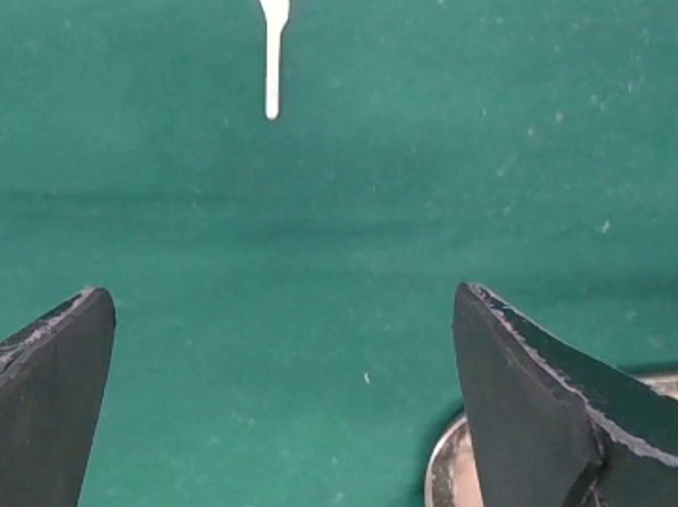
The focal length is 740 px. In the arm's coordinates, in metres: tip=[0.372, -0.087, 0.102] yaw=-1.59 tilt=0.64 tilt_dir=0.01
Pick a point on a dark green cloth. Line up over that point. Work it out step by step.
Dark green cloth: pixel (601, 120)
Spot straight below the gripper: (301, 197)
Error right in the picture ≈ 0.093 m
Error up in the picture ≈ 0.025 m
Picture right, in the arm's axes = (cos(yaw), sin(yaw)) = (cos(-1.59), sin(-1.59)) = (-0.019, -1.000)
Picture up, in the arm's axes = (-sin(yaw), cos(yaw)) = (1.000, -0.019)
Move = error right × picture right + error up × picture up = 0.093 × (-0.019, -1.000) + 0.025 × (1.000, -0.019) = (0.023, -0.093) m
New position = tip + move = (0.372, -0.087) + (0.023, -0.093) = (0.395, -0.180) m
Length of the move = √(0.023² + (-0.093)²) = 0.096 m
Lined up to begin with (within 0.02 m)? 0.096 ≥ 0.02, so no
